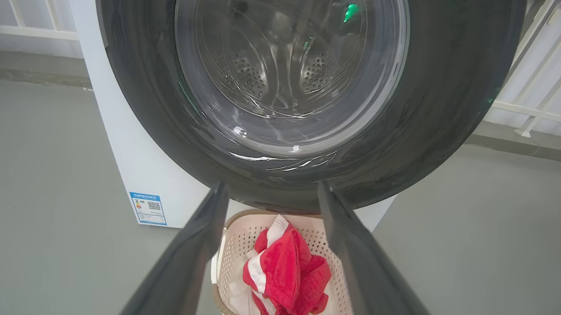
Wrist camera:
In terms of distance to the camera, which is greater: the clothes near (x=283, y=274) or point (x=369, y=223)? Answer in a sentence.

Of the clothes near (x=283, y=274) and point (x=369, y=223), the camera is farther from point (x=369, y=223).

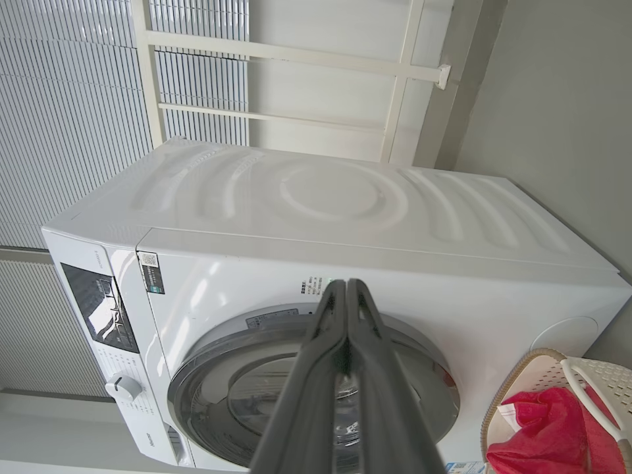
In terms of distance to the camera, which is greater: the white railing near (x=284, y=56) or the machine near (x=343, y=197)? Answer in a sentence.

Of the white railing near (x=284, y=56) and the machine near (x=343, y=197), the camera is farther from the white railing.

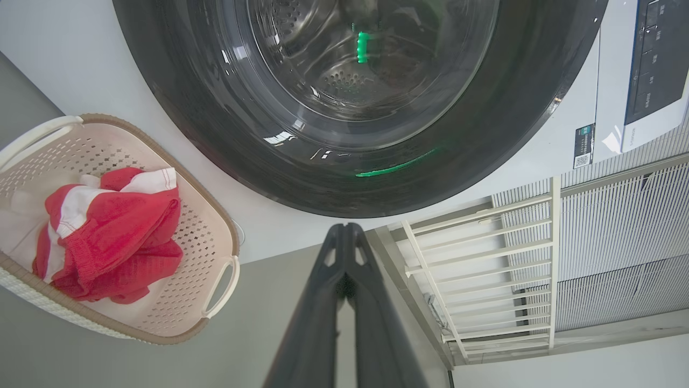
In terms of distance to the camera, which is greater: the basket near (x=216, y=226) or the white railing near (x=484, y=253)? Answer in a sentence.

Of the basket near (x=216, y=226) and the white railing near (x=484, y=253), the camera is farther from the white railing.

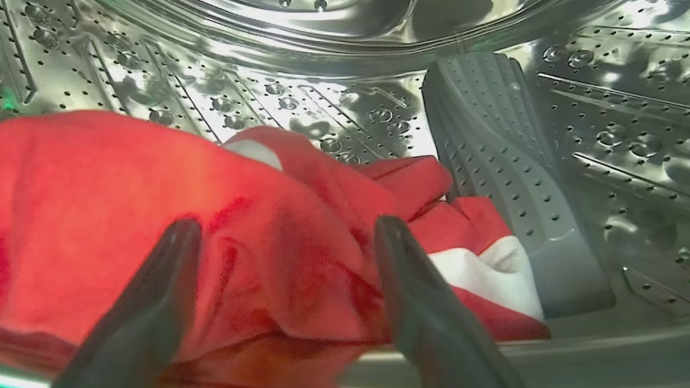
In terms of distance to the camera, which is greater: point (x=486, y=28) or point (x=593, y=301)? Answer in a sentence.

Of point (x=486, y=28) and point (x=593, y=301), the camera is farther from point (x=486, y=28).

